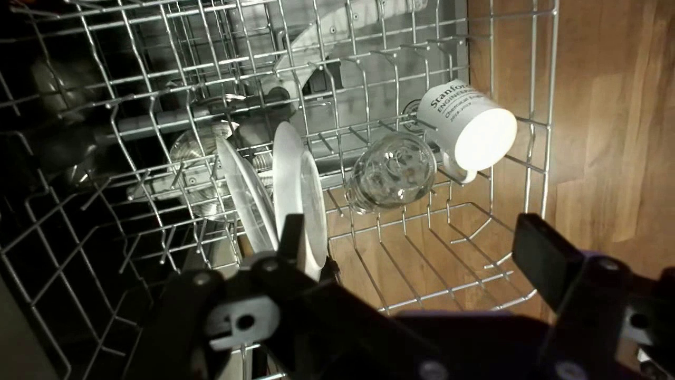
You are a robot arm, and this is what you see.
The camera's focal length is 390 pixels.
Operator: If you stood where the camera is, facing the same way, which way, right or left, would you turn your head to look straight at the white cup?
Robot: right
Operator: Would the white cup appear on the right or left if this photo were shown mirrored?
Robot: left
